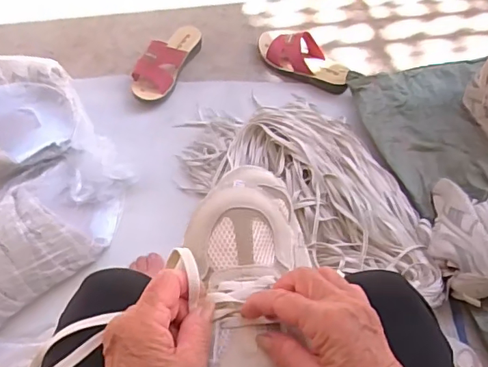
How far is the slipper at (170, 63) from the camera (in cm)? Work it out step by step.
Edges: (188, 25), (139, 98)
True size across the view: about 19.4 cm
Size in pixels = sqrt((188 - 139)^2 + (98 - 25)^2) = 88 px
Focal length: about 490 px
Depth = focal length * true size / size in pixels = 490 * 19.4 / 88 = 108.0 cm
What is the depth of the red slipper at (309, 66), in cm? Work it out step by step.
Edges: (259, 37), (348, 73)
True size across the view: about 21.5 cm
Size in pixels = sqrt((348 - 259)^2 + (73 - 37)^2) = 96 px
Depth = focal length * true size / size in pixels = 490 * 21.5 / 96 = 109.7 cm
